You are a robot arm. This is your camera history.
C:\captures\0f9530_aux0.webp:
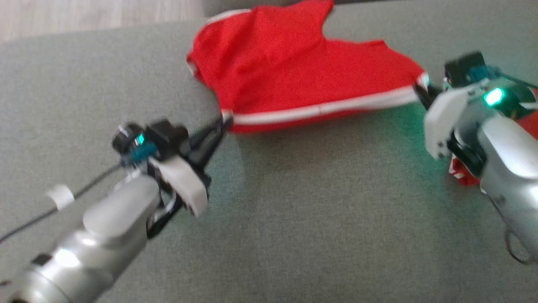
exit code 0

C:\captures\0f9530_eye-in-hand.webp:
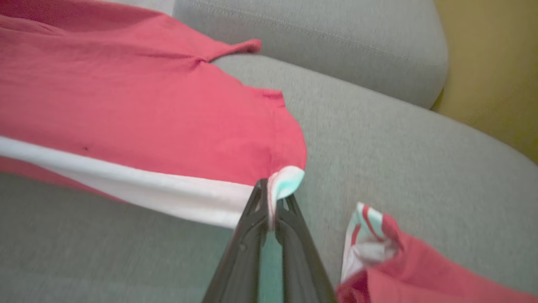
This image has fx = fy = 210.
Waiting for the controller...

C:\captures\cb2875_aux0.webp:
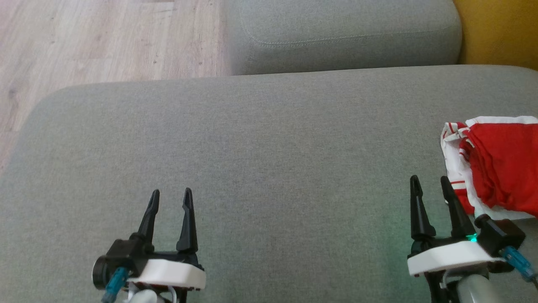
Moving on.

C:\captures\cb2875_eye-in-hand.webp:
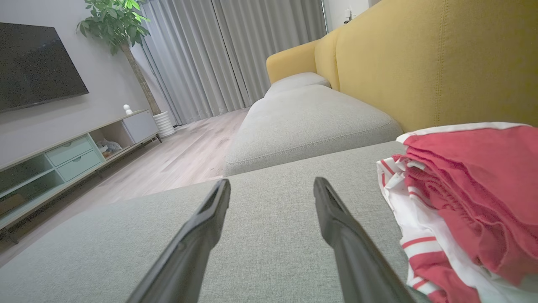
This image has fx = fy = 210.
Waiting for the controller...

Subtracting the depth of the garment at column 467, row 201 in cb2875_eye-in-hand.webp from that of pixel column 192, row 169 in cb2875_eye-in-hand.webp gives 1526 millimetres.
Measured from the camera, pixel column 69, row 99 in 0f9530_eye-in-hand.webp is 169 millimetres away.
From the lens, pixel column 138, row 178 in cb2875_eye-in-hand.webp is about 1827 millimetres away.
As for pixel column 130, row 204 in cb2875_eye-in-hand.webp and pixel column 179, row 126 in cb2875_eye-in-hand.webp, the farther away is pixel column 179, row 126 in cb2875_eye-in-hand.webp.
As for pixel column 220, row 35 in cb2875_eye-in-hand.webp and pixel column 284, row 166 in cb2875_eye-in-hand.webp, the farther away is pixel column 220, row 35 in cb2875_eye-in-hand.webp.
